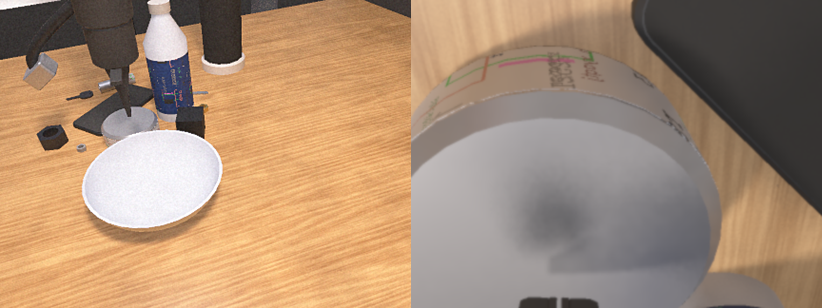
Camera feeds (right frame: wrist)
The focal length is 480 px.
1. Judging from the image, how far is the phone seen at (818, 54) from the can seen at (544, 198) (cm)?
7.6 centimetres
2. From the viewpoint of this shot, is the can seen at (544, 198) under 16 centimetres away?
Yes
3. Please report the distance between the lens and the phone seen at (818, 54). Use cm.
Looks like 12.6 centimetres.
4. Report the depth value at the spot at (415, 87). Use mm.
I'd estimate 122 millimetres.
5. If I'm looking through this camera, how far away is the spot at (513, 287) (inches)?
Looks like 4.6 inches.
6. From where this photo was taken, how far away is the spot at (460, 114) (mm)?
94 millimetres or so.
